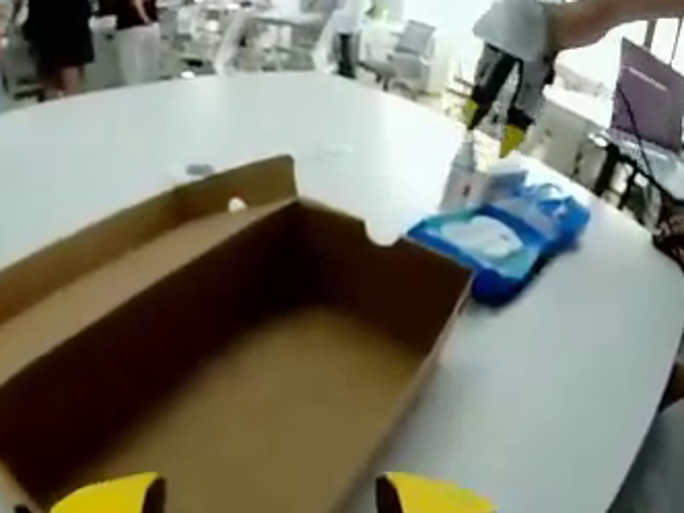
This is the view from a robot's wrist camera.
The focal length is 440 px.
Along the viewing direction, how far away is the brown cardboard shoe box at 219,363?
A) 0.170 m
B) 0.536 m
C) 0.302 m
C) 0.302 m
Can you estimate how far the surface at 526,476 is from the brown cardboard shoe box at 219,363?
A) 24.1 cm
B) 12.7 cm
A) 24.1 cm
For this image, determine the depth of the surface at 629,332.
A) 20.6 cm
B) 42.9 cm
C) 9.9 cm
B) 42.9 cm
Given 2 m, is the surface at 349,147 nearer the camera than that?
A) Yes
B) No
A) Yes
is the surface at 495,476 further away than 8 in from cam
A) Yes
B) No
A) Yes
